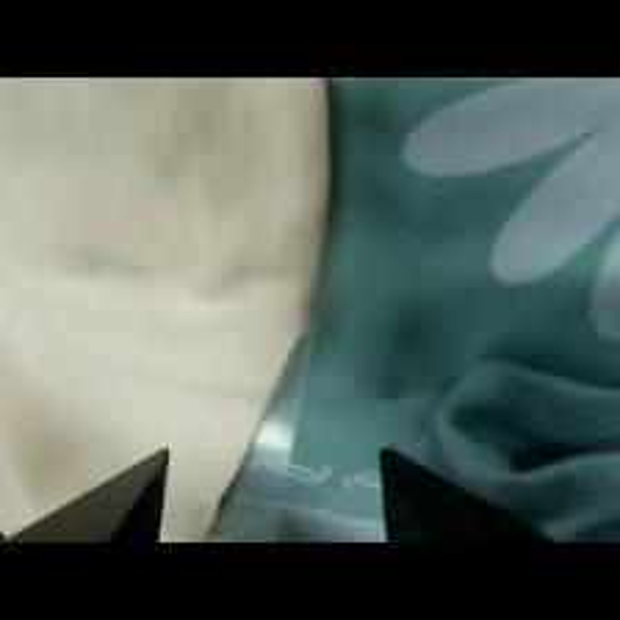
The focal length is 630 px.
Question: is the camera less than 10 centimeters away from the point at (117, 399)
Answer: No.

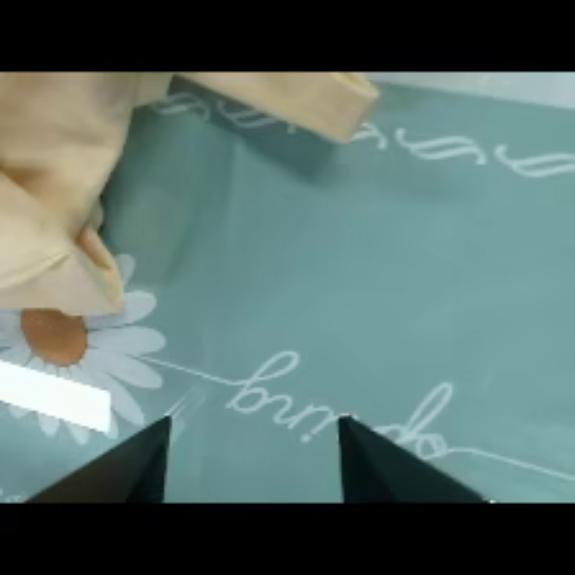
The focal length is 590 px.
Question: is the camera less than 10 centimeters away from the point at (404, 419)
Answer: No.

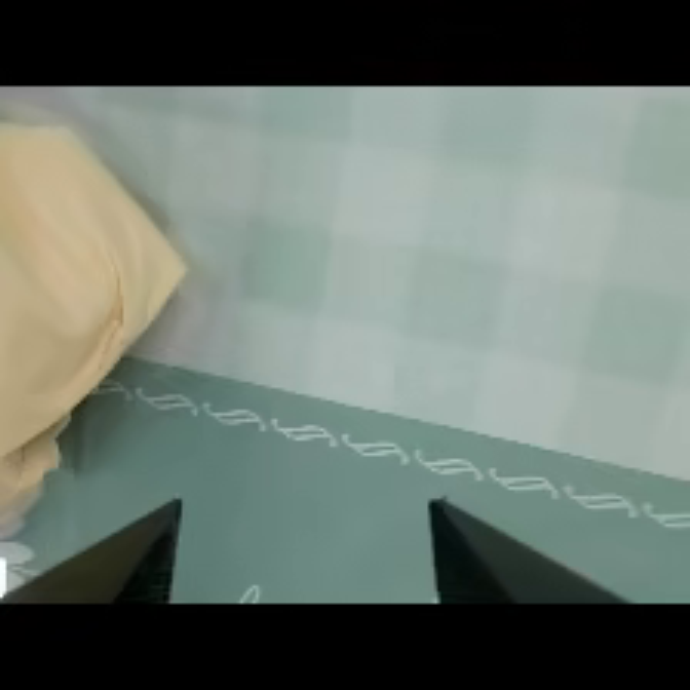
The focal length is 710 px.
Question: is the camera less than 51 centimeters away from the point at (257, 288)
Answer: Yes.

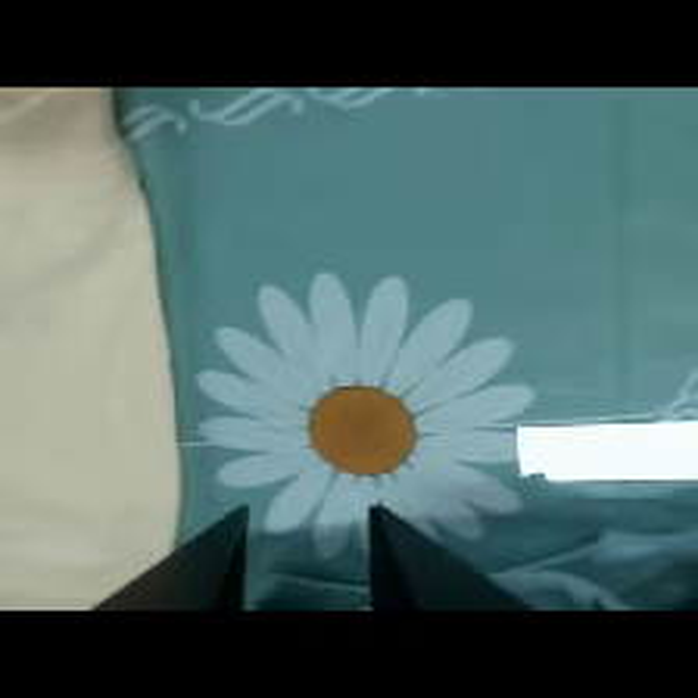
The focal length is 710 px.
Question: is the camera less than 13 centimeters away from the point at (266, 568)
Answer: No.

